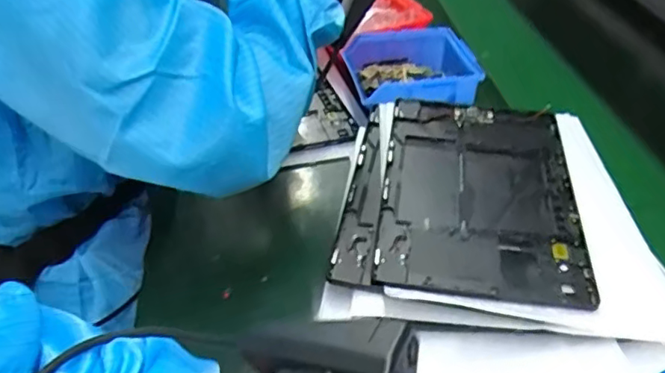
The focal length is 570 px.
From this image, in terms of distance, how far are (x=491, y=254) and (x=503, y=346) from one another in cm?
6.9

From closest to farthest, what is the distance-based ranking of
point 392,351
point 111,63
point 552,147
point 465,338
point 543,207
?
1. point 392,351
2. point 111,63
3. point 465,338
4. point 543,207
5. point 552,147

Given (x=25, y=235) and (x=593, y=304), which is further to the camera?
(x=25, y=235)

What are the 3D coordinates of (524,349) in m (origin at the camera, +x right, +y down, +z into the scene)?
(0.130, 0.111, 0.387)

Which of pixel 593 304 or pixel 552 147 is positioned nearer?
pixel 593 304

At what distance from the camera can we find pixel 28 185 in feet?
1.577

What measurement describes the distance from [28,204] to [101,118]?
0.553ft

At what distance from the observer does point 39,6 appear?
1.183ft

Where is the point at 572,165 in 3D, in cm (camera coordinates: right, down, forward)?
(21.2, -1.8, 50.6)

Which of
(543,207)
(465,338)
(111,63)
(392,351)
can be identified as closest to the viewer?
(392,351)

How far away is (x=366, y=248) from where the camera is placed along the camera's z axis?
435mm

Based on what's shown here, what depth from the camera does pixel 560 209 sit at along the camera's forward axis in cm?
45.8

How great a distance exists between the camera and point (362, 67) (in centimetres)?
69.7

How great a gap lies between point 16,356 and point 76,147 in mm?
192

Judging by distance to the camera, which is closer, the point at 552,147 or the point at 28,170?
the point at 28,170

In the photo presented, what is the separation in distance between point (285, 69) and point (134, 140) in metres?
0.118

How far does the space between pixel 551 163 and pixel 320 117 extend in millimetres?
256

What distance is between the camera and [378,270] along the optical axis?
0.412m

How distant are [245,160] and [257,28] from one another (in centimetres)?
10.4

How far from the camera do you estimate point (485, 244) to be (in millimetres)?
433

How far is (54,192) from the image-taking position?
1.608 feet

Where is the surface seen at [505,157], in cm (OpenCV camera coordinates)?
(15.5, -2.7, 51.4)

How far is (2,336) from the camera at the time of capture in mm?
246
